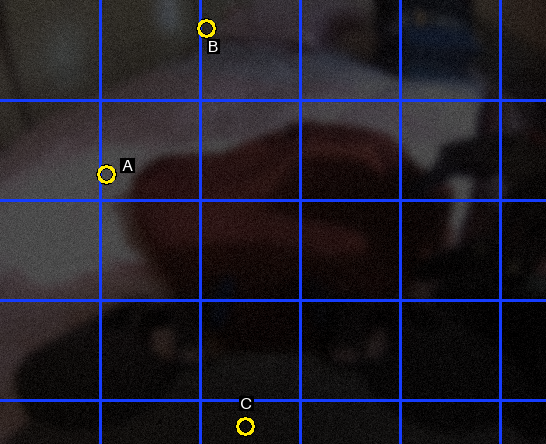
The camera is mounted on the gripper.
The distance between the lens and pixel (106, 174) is 14.9 inches.
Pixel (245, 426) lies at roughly 1.6 inches from the camera.
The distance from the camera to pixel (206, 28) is 69.9 inches.
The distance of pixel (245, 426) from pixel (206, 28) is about 99.2 inches.
